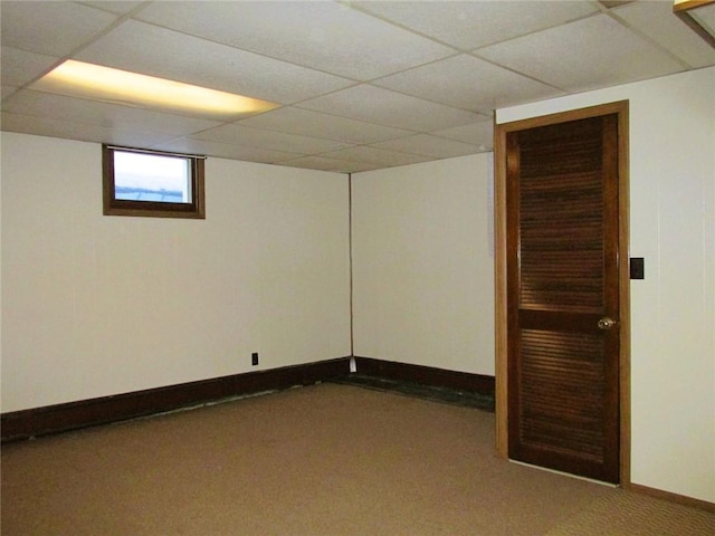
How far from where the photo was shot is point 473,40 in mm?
2510

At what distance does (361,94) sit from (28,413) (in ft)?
11.0

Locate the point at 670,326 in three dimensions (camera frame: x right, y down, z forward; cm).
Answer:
(170, 32, 313)

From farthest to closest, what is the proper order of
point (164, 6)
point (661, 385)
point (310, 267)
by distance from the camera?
point (310, 267) → point (661, 385) → point (164, 6)

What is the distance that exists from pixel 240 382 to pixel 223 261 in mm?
1171

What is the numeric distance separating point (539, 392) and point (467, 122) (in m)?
1.91

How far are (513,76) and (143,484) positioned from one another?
3129mm

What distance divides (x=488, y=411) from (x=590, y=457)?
155 cm

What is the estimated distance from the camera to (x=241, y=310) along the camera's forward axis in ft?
18.3

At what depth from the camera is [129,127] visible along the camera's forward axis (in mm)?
4105

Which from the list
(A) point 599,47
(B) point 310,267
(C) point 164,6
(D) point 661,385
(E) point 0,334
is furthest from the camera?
(B) point 310,267

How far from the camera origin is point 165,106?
3594mm

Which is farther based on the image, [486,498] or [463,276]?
[463,276]

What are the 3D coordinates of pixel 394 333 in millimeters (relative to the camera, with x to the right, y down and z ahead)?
(402, 702, 6184)

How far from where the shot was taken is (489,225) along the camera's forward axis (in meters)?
5.31

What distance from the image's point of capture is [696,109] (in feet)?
9.89

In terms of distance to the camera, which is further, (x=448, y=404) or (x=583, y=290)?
(x=448, y=404)

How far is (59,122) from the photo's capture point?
3.93 meters

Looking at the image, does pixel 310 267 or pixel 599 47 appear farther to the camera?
pixel 310 267

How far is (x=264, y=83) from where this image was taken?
307cm

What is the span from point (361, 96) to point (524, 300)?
1.62m

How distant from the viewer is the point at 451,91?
3279mm

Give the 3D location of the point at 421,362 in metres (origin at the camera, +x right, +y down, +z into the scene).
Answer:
(0.66, 0.97, 5.93)
